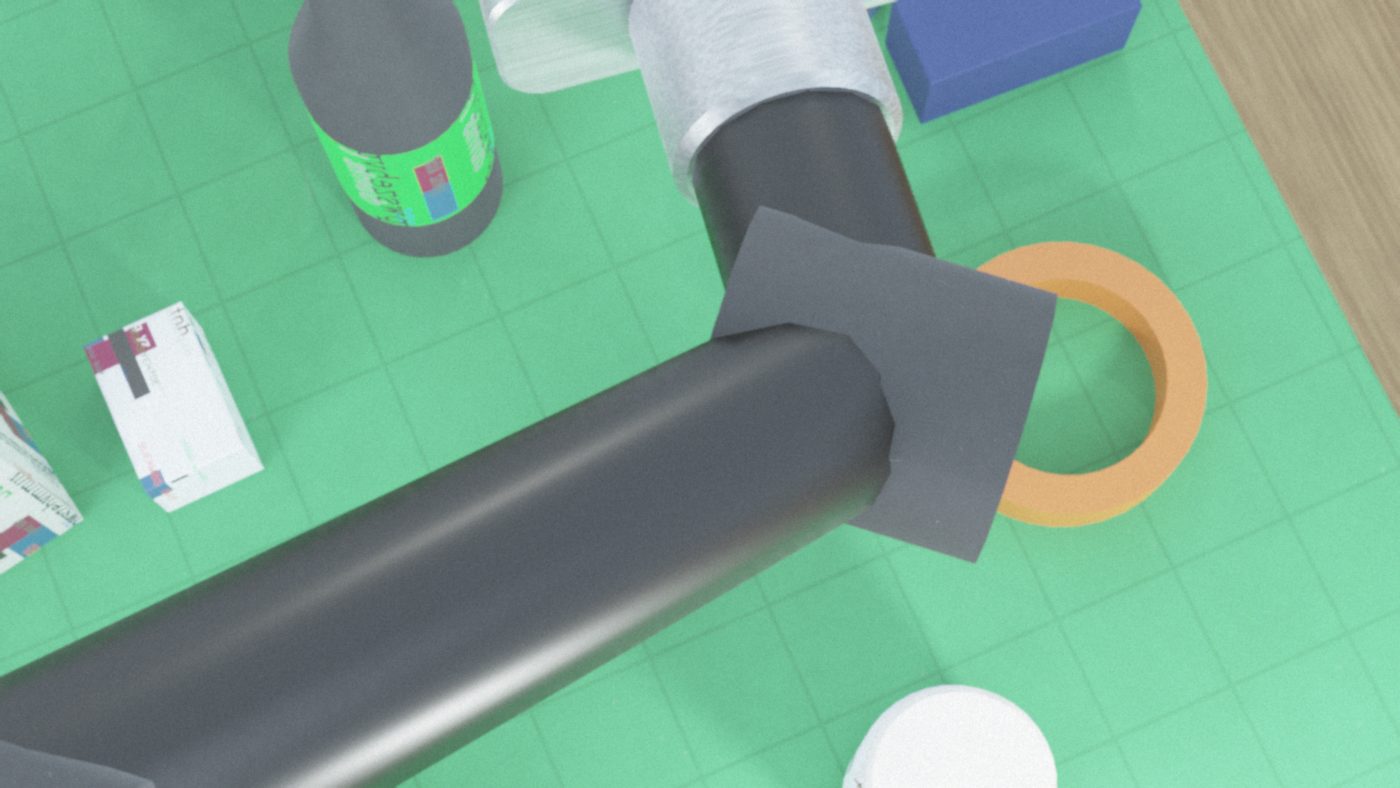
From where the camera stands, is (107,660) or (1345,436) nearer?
(107,660)

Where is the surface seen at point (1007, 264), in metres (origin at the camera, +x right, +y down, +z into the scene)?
(0.116, -0.049, 0.874)

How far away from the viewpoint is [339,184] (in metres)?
0.909

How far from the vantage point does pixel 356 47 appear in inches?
28.87

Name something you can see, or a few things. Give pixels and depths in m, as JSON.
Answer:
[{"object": "block", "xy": [996, 45], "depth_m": 0.875}]

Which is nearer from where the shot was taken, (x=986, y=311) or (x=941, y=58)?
(x=986, y=311)

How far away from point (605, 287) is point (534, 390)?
49 millimetres

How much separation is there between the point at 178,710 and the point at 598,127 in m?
0.540

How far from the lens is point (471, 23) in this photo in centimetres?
92.5

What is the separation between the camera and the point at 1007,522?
2.868 feet

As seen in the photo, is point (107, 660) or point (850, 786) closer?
point (107, 660)

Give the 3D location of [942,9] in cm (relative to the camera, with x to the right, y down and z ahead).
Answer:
(9.2, -14.6, 87.9)

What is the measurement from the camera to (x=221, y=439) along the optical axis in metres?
0.845

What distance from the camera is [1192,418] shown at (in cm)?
85.9

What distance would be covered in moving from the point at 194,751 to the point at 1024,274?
0.529 metres

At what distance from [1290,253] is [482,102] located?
1.048 feet

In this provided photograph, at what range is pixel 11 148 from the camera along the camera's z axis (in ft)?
2.996

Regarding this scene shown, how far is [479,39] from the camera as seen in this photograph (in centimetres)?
92.3
